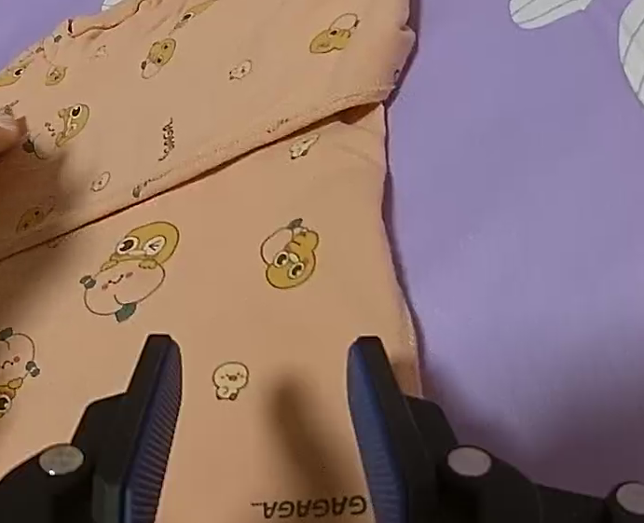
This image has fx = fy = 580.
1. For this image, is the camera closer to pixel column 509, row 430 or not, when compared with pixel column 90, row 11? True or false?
true
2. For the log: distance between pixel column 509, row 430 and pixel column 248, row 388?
7.7 cm
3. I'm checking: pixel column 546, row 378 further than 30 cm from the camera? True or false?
false
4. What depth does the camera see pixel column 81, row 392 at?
19.7 cm
